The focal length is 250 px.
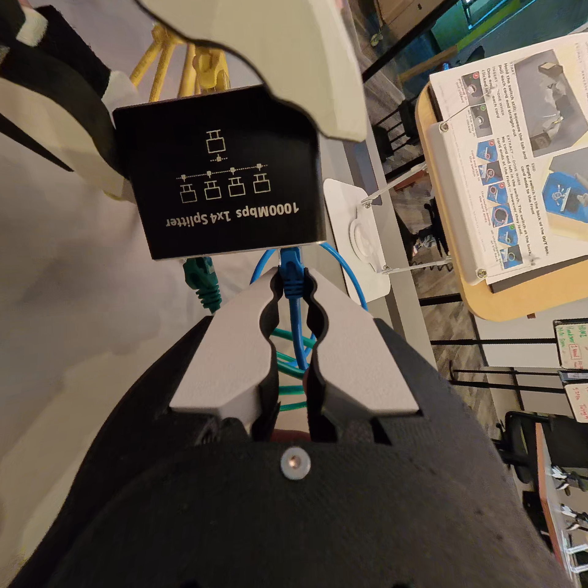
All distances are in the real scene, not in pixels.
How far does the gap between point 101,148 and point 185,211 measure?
1.65 inches

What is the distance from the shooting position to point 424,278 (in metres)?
2.864

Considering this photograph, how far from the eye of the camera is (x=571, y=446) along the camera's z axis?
2260 mm

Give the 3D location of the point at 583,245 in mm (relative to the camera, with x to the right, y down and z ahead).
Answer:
(391, -65, 333)

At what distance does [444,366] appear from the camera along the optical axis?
110.71 inches

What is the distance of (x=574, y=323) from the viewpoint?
41.72 inches

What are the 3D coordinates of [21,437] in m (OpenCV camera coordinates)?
(-0.158, 0.083, 0.143)

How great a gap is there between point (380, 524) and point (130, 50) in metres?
0.364

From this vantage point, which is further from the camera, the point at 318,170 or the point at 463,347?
the point at 463,347

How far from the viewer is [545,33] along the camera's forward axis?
3.089 meters

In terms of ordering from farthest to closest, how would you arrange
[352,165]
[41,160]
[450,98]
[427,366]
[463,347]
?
[463,347], [352,165], [450,98], [41,160], [427,366]

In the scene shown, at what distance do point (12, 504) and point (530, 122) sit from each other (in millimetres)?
609

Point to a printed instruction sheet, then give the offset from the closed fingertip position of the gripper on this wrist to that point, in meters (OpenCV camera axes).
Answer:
(509,165), offset (0.285, -0.156, 0.175)

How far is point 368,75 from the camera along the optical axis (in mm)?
1566

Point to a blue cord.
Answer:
(292, 277)

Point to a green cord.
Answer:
(202,280)

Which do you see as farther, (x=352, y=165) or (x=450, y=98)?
(x=352, y=165)

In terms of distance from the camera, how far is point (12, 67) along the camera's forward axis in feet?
0.254

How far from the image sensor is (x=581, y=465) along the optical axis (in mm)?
2259

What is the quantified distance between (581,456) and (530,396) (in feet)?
8.457
